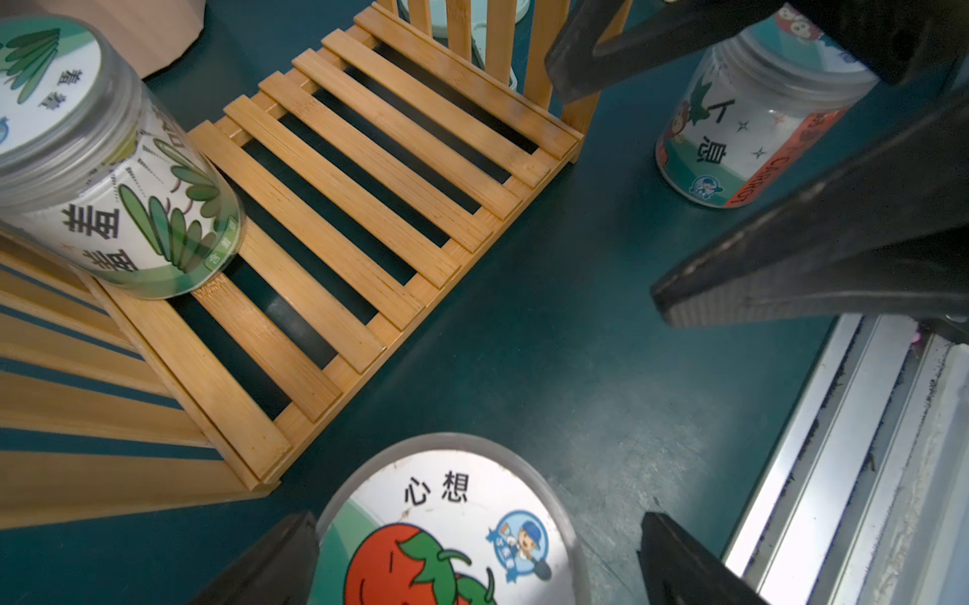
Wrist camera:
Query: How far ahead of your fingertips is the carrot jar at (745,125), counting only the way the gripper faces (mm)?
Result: 147
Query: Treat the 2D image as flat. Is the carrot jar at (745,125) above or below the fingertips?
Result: above
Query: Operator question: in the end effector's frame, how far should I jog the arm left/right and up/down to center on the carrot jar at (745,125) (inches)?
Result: right: 5.7, then up: 3.8
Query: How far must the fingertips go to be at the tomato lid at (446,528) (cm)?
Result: 0.9
